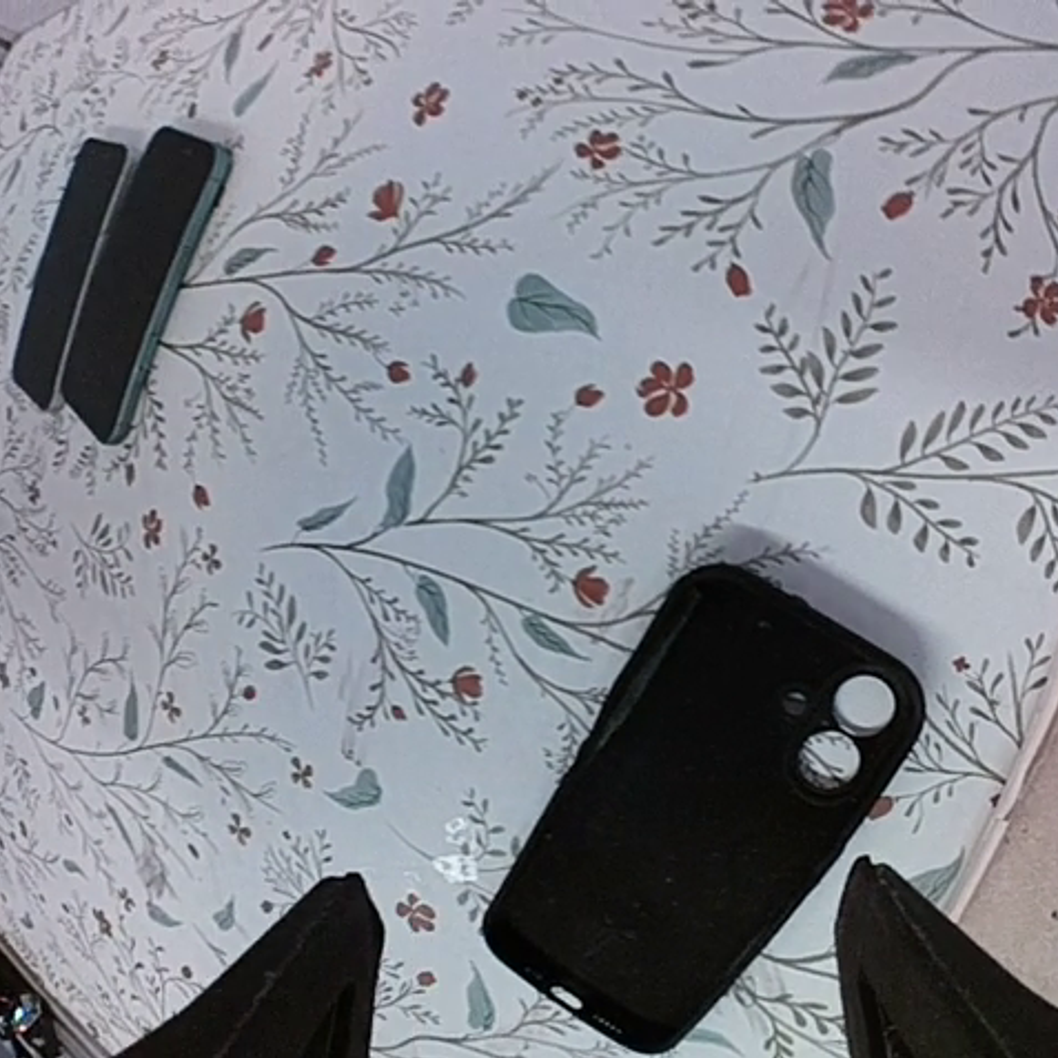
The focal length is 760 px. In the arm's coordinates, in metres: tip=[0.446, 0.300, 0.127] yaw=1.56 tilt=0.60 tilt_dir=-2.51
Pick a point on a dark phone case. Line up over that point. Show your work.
Dark phone case: at (682, 841)
Where the gripper would land: (758, 730)
Offset right in the image ~ -0.022 m
Offset up in the image ~ -0.034 m
Image right, in the arm's axes = (cos(yaw), sin(yaw)) = (cos(1.56), sin(1.56)) = (0.011, 1.000)
Image up, in the arm's axes = (-sin(yaw), cos(yaw)) = (-1.000, 0.011)
Move = offset right * image right + offset up * image up = -0.022 * (0.011, 1.000) + (-0.034) * (-1.000, 0.011) = (0.034, -0.022) m
Goal = tip + move = (0.446, 0.300) + (0.034, -0.022) = (0.480, 0.278) m
Distance to move = sqrt(0.034**2 + (-0.022)**2) = 0.040 m
Lined up already (within 0.02 m)? 0.040 >= 0.02, so no
